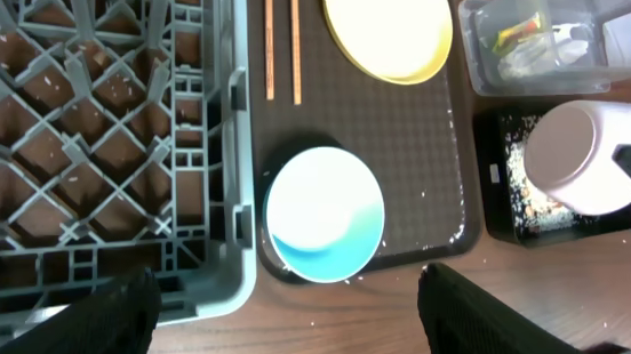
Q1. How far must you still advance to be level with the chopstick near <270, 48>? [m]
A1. 0.313

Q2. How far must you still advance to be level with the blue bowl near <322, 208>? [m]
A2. 0.243

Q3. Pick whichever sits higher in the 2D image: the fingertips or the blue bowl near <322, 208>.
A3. The blue bowl near <322, 208>

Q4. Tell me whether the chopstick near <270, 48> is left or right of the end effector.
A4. left

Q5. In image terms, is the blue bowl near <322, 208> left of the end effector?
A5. No

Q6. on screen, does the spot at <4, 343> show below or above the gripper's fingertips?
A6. Below

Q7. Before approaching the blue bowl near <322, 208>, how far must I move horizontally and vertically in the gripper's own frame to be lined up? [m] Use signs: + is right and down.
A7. [0.040, 0.145]

